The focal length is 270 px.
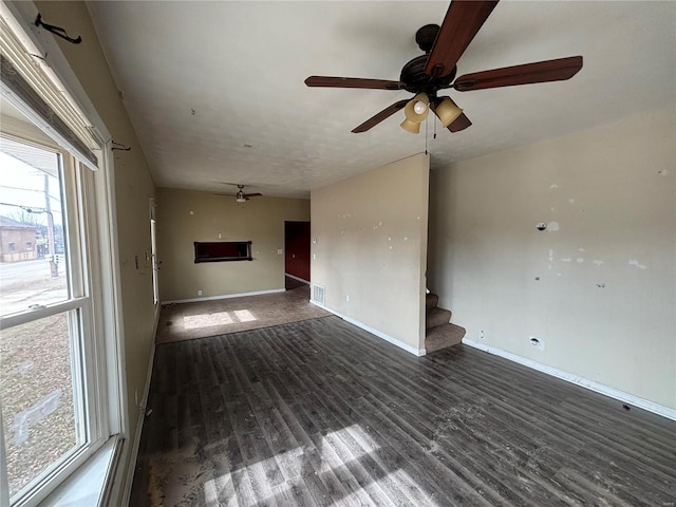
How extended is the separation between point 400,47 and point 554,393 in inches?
133

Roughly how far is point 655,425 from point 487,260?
2.03 m

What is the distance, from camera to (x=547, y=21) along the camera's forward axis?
1.33m

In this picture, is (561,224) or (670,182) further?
(561,224)

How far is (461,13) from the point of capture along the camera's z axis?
37.4 inches

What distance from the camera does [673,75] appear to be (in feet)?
5.86

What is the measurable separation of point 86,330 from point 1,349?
587 millimetres

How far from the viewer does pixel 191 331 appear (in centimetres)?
438

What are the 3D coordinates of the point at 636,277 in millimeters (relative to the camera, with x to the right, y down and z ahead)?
(2775, 221, 2465)

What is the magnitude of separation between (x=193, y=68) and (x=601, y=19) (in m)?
2.27

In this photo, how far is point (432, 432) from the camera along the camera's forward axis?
2.13 metres

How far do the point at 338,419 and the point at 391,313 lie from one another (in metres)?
1.94

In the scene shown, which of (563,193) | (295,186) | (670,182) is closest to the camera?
(670,182)

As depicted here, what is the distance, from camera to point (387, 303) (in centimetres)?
405

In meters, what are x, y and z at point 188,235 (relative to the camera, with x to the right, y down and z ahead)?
(-3.45, -0.43, 6.11)

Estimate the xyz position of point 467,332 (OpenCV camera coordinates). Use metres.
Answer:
(1.91, 1.16, 3.90)

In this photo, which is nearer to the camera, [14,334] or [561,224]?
[14,334]

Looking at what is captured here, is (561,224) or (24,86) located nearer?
(24,86)

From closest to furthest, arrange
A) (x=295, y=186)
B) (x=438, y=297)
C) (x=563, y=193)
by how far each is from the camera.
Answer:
(x=563, y=193), (x=438, y=297), (x=295, y=186)

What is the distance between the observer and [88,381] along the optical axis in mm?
1354

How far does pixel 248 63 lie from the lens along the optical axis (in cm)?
166

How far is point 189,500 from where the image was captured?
1562 millimetres

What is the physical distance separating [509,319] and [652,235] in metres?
1.56
